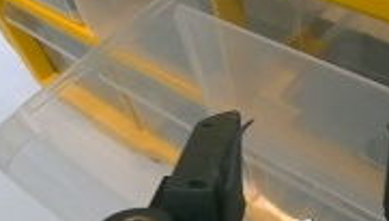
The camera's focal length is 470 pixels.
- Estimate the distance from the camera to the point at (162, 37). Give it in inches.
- 7.5in.
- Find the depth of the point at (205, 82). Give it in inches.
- 7.6in.
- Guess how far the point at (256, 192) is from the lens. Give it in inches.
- 11.6in.
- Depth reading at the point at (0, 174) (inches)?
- 16.1in.
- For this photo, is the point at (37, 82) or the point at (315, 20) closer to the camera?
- The point at (315, 20).
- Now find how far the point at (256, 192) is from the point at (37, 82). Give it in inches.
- 10.0in.
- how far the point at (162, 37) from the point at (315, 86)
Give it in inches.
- 2.7in.
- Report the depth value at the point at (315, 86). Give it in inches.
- 5.8in.
